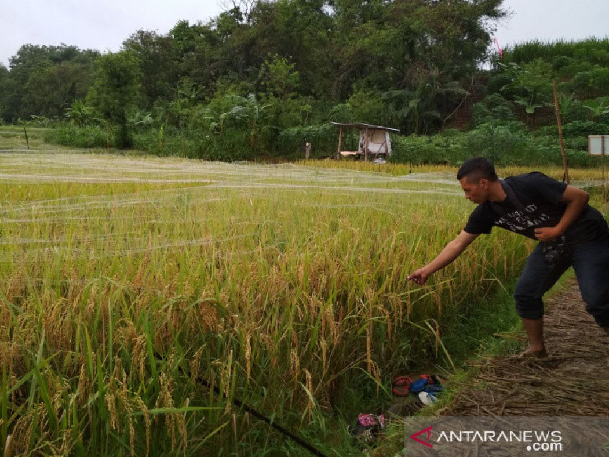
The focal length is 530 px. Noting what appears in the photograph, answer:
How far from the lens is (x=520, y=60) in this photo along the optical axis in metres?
21.3

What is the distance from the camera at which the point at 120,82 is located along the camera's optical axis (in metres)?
13.3

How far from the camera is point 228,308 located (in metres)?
2.00

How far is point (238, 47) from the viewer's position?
20.8 m

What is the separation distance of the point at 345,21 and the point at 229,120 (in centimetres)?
903

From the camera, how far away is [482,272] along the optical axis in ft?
10.9

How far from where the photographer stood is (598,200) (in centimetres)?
708

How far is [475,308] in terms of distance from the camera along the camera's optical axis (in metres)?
3.19

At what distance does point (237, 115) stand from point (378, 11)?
356 inches

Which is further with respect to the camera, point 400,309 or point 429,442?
point 400,309

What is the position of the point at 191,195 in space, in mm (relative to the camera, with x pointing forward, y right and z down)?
(4081, -874, -258)

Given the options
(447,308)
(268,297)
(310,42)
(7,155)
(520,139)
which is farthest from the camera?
(310,42)

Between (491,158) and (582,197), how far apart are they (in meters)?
9.75

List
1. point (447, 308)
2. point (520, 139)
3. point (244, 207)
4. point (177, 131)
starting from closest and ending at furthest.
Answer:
point (447, 308)
point (244, 207)
point (520, 139)
point (177, 131)

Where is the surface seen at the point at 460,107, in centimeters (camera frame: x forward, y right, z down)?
(1887, 556, -432)

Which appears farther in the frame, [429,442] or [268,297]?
[268,297]

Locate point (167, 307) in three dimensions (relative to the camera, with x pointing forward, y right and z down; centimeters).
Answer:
(199, -52, 30)

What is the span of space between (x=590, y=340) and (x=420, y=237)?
1043 millimetres

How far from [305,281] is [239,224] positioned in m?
0.97

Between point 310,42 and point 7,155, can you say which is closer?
point 7,155

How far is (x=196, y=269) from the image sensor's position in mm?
2281

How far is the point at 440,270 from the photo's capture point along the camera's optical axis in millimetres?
3063

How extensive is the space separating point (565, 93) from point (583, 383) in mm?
18651
